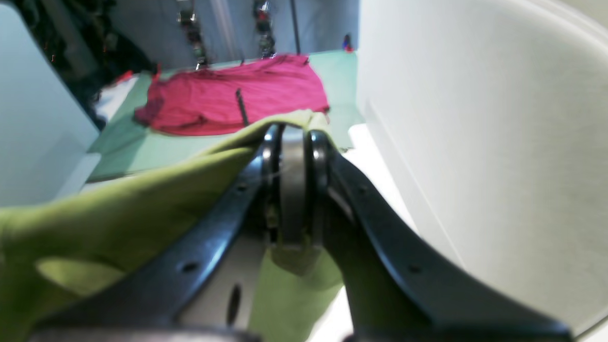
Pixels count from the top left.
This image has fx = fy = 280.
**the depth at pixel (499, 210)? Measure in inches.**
15.2

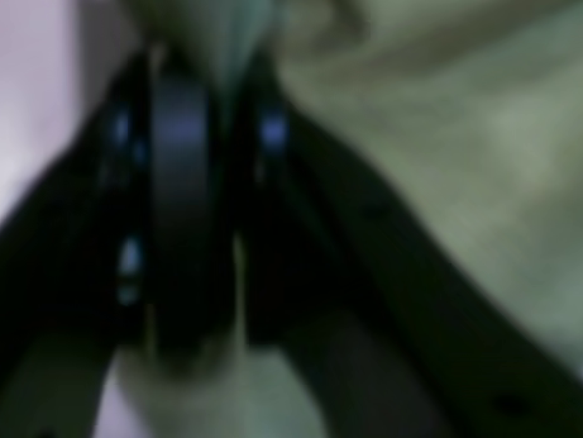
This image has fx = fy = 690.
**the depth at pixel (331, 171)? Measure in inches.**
3.5

